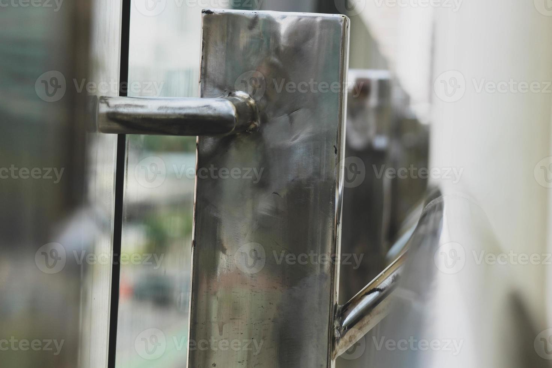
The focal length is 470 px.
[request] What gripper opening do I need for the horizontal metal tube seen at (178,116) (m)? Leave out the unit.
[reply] 0.024
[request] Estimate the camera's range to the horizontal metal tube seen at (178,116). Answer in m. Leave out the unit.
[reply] 0.312
